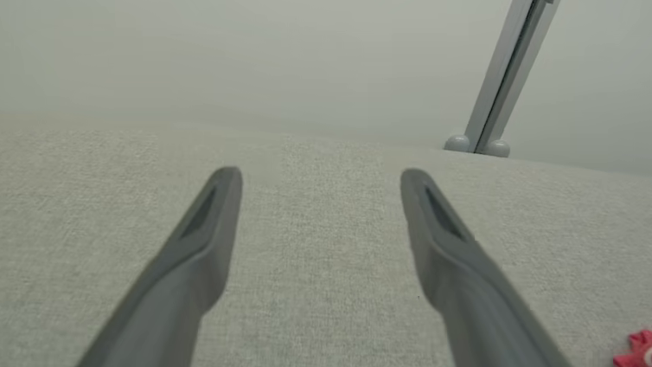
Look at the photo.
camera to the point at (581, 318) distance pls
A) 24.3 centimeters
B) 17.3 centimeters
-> A
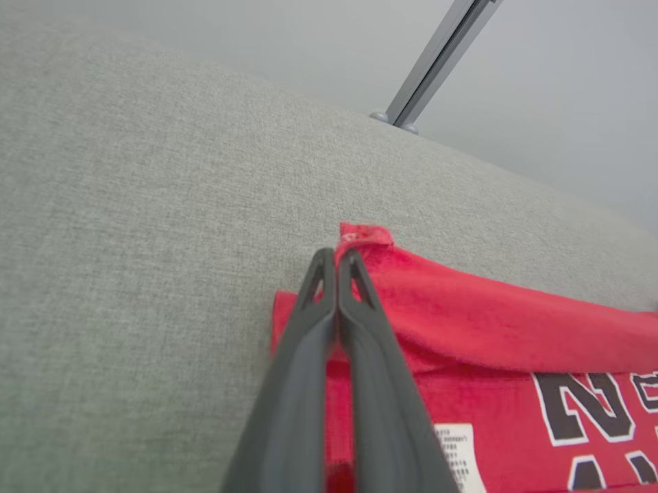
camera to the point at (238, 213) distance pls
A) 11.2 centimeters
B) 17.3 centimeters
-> B
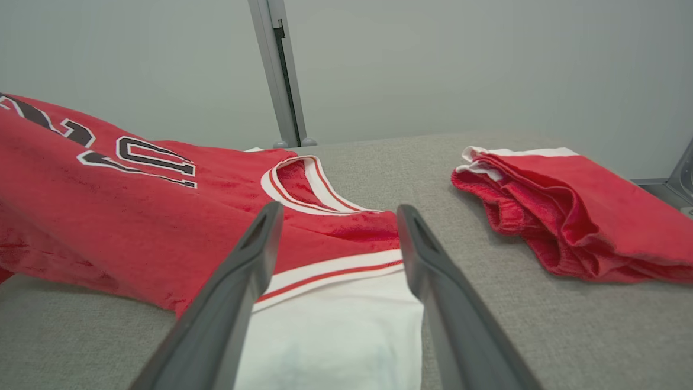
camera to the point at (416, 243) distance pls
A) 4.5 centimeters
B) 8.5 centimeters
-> B
